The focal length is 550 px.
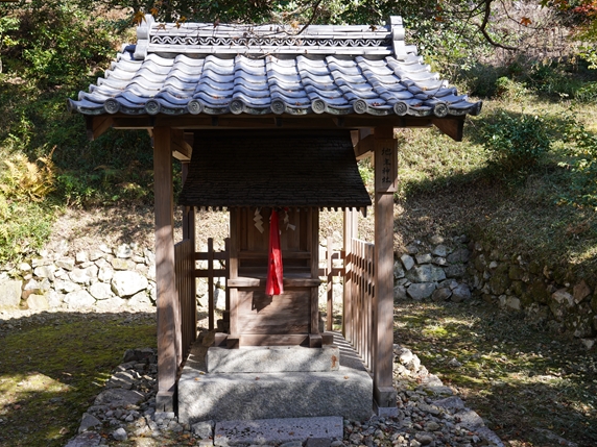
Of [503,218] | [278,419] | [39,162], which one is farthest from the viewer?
[39,162]

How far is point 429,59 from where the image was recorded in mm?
14204

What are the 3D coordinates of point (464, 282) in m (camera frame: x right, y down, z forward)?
(3.37, 1.21, 11.19)

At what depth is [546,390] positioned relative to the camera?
19.7 feet

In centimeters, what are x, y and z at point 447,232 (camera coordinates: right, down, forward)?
(314, 20, 1164)

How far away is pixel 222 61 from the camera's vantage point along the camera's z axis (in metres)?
5.70

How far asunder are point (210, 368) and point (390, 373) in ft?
5.72

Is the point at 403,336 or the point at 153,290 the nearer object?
the point at 403,336

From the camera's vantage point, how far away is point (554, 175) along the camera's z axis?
11019mm

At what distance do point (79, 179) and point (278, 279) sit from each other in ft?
28.0

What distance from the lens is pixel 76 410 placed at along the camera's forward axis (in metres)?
5.55

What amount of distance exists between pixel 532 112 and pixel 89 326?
12.2 m

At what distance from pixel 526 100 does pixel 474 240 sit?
21.5ft

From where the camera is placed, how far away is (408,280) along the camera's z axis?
11.3 m

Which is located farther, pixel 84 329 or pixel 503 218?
pixel 503 218

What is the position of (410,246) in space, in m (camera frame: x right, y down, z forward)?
(2.35, 0.48, 11.53)

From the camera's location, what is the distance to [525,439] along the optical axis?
191 inches

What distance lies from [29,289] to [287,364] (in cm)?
728

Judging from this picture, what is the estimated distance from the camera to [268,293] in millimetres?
5322

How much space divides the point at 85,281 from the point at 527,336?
26.6 feet

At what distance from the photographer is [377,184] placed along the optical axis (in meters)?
5.15

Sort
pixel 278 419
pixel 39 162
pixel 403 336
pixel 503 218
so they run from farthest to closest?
pixel 39 162, pixel 503 218, pixel 403 336, pixel 278 419

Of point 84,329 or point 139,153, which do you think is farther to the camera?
point 139,153
